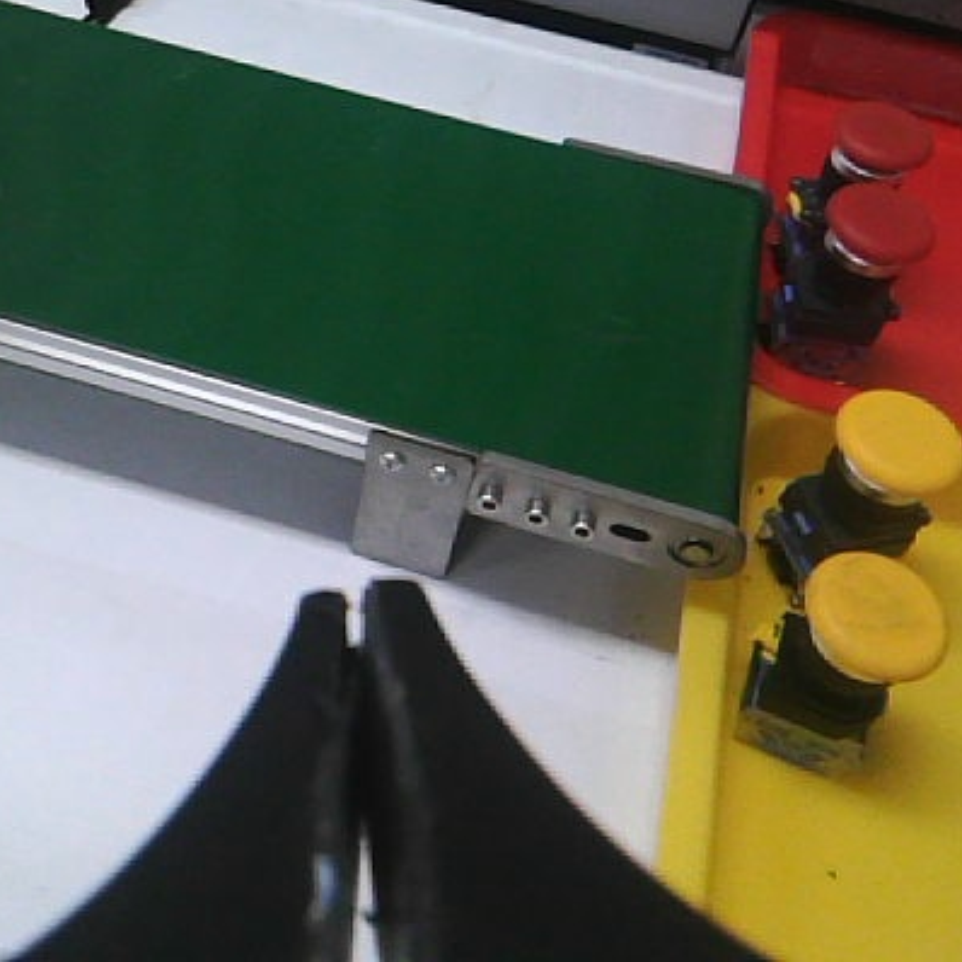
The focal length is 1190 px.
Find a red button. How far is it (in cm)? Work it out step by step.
Location: (883, 138)
Opposite edges: (837, 137), (931, 137)
Size in pixels = 931 - 837 = 94 px
True size ≈ 3.5 cm
Distance from the camera = focal length * true size / size in pixels = 1190 * 3.5 / 94 = 44.3 cm
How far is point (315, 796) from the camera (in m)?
0.077
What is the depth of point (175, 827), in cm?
7.4
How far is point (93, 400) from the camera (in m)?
0.438
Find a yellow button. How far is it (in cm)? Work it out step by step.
Location: (878, 622)
Opposite edges: (808, 617), (943, 617)
Size in pixels = 943 - 808 = 135 px
True size ≈ 3.5 cm
Distance from the camera = focal length * true size / size in pixels = 1190 * 3.5 / 135 = 30.9 cm
